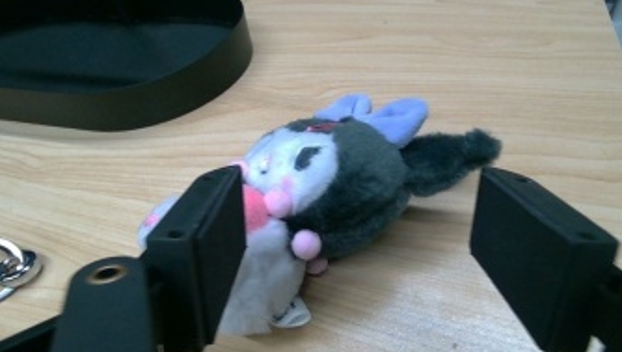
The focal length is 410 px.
[request] Who is nearer to the camera, the point at (15, 311) or the point at (47, 202)?
(1) the point at (15, 311)
(2) the point at (47, 202)
[reply] (1) the point at (15, 311)
[request] I need to know: is the point at (159, 13) nearer the camera than the point at (432, 326) is?
(1) Yes
(2) No
[reply] (2) No
[request] Find the distance between the point at (12, 155) and the camera.
(1) 13.0 centimetres
(2) 26.3 centimetres
(3) 53.0 centimetres
(4) 107.1 centimetres
[reply] (2) 26.3 centimetres
[request] I need to know which of the point at (377, 45) and the point at (444, 187) is farther from the camera.
(1) the point at (377, 45)
(2) the point at (444, 187)
[reply] (1) the point at (377, 45)
[request] Q: distance between the point at (12, 155) and the point at (15, 311)?
(1) 19.5 centimetres
(2) 8.1 centimetres
(3) 12.6 centimetres
[reply] (3) 12.6 centimetres
